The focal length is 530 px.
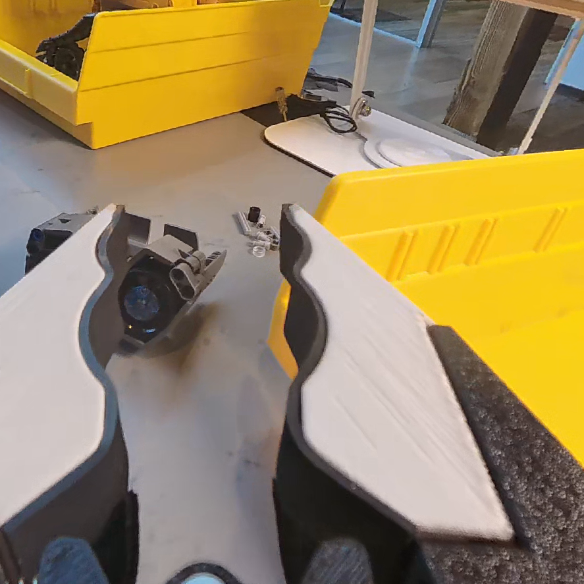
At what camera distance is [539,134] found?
9.287 feet

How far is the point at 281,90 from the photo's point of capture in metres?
0.517

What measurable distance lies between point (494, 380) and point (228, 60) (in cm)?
41.9

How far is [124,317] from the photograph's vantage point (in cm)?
23.0

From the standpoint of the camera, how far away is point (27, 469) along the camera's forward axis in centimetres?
6.5

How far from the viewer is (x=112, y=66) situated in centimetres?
34.7

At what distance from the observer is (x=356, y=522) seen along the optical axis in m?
0.071

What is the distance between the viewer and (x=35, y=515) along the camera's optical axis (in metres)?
0.061

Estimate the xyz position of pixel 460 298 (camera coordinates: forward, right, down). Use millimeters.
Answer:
(271, 77, 2)

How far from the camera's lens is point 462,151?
1.674 feet

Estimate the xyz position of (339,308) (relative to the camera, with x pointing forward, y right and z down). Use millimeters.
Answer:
(100, 7, 3)

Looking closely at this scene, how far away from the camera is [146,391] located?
0.742ft

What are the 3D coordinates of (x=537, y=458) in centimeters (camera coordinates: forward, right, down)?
(7.8, 3.1, 2.2)
